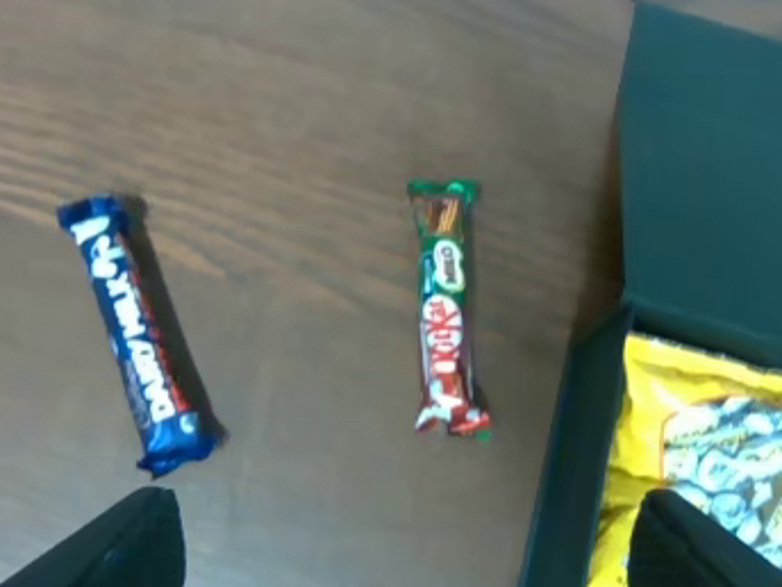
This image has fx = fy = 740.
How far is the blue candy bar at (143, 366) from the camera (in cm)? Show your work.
True size ≈ 14.1 cm
Opposite edges: (78, 200), (181, 463)
Size in the image = √((181 − 78)² + (463 − 200)²) = 282 px
Distance from the camera = focal length × true size / size in the image = 740 × 14.1 / 282 = 37.0 cm
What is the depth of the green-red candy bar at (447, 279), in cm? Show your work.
True size ≈ 13.0 cm
Opposite edges: (445, 182), (452, 432)
Size in the image = √((452 − 445)² + (432 − 182)²) = 250 px
Distance from the camera = focal length × true size / size in the image = 740 × 13.0 / 250 = 38.5 cm
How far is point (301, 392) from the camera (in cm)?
37.2
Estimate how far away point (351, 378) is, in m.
0.38
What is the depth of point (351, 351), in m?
0.38
